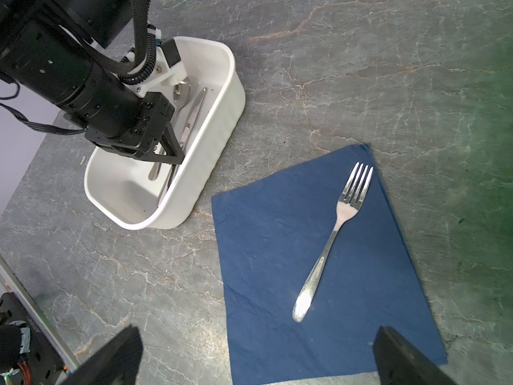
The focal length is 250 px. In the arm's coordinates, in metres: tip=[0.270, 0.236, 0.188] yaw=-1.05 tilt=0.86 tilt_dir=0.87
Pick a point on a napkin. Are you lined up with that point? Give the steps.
Napkin: pixel (281, 255)
Where the gripper would land if it went straight down: (318, 308)
Offset right in the image ≈ -0.036 m
Offset up in the image ≈ 0.052 m
Image right, in the arm's axes = (cos(yaw), sin(yaw)) = (cos(-1.05), sin(-1.05)) = (0.498, -0.867)
Image up, in the arm's axes = (-sin(yaw), cos(yaw)) = (0.867, 0.498)
Move = offset right × image right + offset up × image up = -0.036 × (0.498, -0.867) + 0.052 × (0.867, 0.498) = (0.027, 0.057) m
Target = tip + move = (0.270, 0.236) + (0.027, 0.057) = (0.297, 0.293) m
Distance to move = √(0.027² + 0.057²) = 0.063 m
Lined up (within 0.02 m)? 0.063 ≥ 0.02, so no
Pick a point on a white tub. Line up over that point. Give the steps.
White tub: pixel (217, 140)
Where the gripper would land if it went straight down: (318, 308)
Offset right in the image ≈ -0.108 m
Offset up in the image ≈ 0.188 m
Image right, in the arm's axes = (cos(yaw), sin(yaw)) = (cos(-1.05), sin(-1.05)) = (0.498, -0.867)
Image up, in the arm's axes = (-sin(yaw), cos(yaw)) = (0.867, 0.498)
Move = offset right × image right + offset up × image up = -0.108 × (0.498, -0.867) + 0.188 × (0.867, 0.498) = (0.109, 0.187) m
Target = tip + move = (0.270, 0.236) + (0.109, 0.187) = (0.379, 0.423) m
Distance to move = √(0.109² + 0.187²) = 0.216 m
Lined up before the move (within 0.02 m)? 0.216 ≥ 0.02, so no
